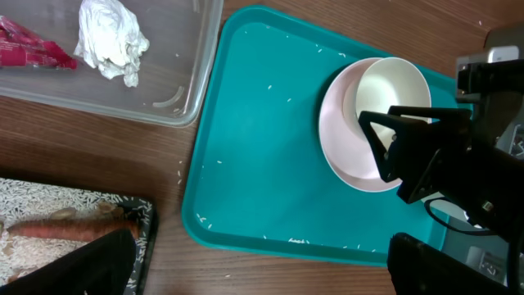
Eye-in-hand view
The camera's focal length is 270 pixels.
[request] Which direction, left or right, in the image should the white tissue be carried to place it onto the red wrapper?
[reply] left
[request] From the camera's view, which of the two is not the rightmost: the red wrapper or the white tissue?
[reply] the red wrapper
